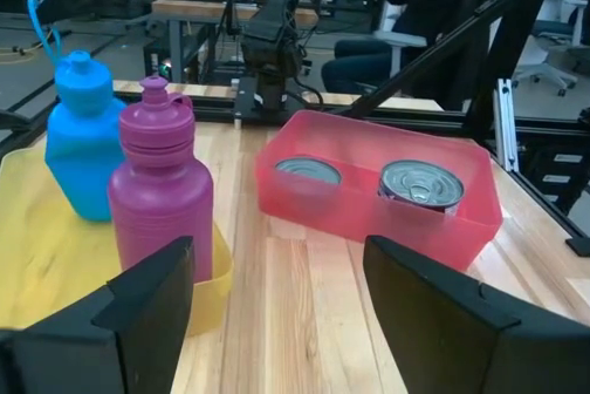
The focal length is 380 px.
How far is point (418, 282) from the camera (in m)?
0.078
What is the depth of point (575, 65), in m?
3.527
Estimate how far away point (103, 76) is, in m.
0.330
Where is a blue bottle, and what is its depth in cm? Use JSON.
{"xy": [83, 149], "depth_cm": 35.1}
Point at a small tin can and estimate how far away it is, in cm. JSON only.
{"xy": [417, 183], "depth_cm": 40.6}
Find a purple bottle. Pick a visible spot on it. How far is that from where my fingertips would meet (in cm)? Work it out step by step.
Where the fingertips would meet: pixel (286, 252), depth ≈ 11.0 cm
Purple bottle: pixel (162, 181), depth ≈ 24.1 cm
Ahead = object depth - fingertip depth = 24.1 - 11.0 = 13.1 cm
Right of the fingertips ≈ -6.7 cm
Down from the fingertips ≈ -2.2 cm
Total distance = sqrt(ahead^2 + right^2 + down^2) = sqrt(13.1^2 + (-6.7)^2 + (-2.2)^2) = 14.9 cm
